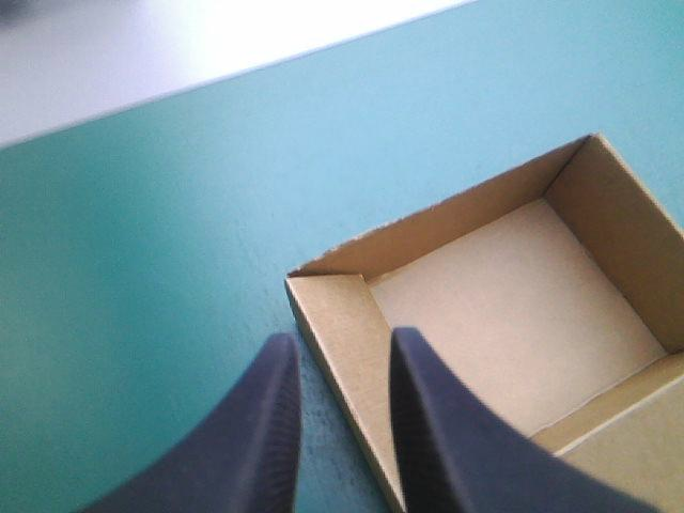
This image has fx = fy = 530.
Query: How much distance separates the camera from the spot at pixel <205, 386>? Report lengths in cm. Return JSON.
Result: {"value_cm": 46.9}
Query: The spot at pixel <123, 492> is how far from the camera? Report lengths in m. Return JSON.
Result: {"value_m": 0.064}
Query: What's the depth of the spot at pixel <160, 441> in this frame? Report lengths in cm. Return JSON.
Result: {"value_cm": 44.9}
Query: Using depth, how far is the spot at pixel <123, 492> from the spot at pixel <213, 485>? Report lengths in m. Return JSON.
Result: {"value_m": 0.011}
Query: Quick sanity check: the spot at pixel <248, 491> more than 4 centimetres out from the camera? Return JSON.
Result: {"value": true}
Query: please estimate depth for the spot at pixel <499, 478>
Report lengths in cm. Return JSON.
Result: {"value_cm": 6.4}
